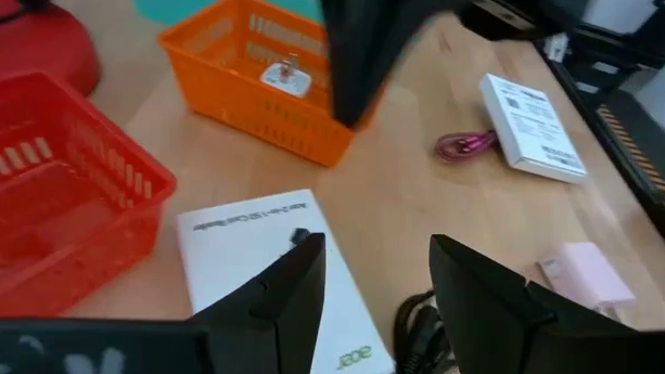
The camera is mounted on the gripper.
State how much farther from the camera pixel (x=405, y=260) is than pixel (x=315, y=262). Use cm.
Around 14.5 centimeters deeper.

For this image, determine the depth of pixel (x=334, y=147). Use cm.
Looks like 24.6 centimeters.

Checking: how far is pixel (x=393, y=322) from pixel (x=231, y=23) (cm)?
Straight line: 26.8 centimeters.

